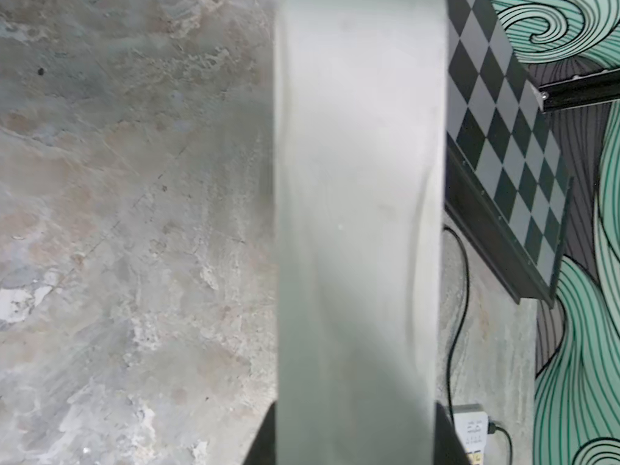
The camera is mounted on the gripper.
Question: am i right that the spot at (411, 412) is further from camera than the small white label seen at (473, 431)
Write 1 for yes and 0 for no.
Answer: 0

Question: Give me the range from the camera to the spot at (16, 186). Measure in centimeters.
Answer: I'd estimate 18.9 cm.

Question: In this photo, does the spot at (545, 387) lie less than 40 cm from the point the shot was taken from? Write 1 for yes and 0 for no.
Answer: 0

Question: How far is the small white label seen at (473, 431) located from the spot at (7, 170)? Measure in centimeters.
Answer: Estimated: 42.9 cm.

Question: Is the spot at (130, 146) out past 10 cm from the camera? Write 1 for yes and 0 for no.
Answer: 1

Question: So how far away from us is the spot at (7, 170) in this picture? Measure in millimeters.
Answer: 187 mm or so.

